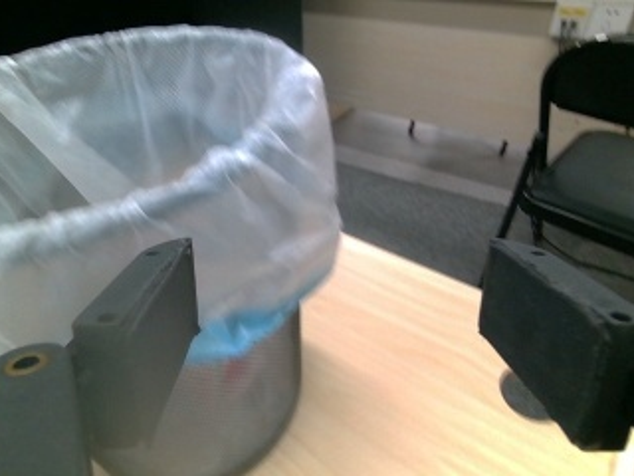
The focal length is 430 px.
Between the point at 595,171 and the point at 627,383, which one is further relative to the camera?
the point at 595,171

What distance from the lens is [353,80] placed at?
1.685 m

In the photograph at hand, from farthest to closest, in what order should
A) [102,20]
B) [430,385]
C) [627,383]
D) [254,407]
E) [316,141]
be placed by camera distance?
[102,20]
[430,385]
[254,407]
[316,141]
[627,383]

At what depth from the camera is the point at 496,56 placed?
135.4 cm

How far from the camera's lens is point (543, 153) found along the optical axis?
1001mm

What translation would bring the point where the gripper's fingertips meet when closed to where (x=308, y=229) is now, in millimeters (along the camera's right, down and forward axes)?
(-9, -10, 79)

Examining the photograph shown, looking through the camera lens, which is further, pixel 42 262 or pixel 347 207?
pixel 347 207

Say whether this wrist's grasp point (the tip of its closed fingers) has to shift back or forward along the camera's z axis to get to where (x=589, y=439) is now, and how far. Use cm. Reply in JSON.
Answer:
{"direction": "back", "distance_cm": 3.8}

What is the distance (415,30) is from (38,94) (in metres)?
1.400

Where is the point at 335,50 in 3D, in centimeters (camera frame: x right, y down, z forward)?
(7.1, -71.8, 165.0)

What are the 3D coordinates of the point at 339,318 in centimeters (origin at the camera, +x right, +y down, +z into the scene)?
(2.3, 8.1, 43.8)

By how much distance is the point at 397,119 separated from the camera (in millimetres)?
2232

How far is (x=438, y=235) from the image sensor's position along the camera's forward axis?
1.548m

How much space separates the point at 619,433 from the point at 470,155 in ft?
6.555

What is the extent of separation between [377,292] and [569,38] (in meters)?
1.134

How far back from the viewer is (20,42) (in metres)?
0.825

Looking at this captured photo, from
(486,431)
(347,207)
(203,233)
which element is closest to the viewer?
(203,233)

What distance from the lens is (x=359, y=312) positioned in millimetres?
443

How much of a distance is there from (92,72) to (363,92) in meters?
1.507

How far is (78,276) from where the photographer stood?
5.38 inches

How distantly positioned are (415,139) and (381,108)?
1.412 ft

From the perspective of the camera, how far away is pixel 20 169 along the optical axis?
28.7 cm

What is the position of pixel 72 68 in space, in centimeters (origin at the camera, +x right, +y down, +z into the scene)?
(-17.2, -11.9, 29.5)

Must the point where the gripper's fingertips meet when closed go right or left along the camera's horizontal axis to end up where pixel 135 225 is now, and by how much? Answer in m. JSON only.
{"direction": "left", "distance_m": 0.063}

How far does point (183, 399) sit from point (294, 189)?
16.8 centimetres

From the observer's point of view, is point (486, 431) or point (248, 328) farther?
point (486, 431)

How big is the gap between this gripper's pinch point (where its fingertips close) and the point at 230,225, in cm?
6.0
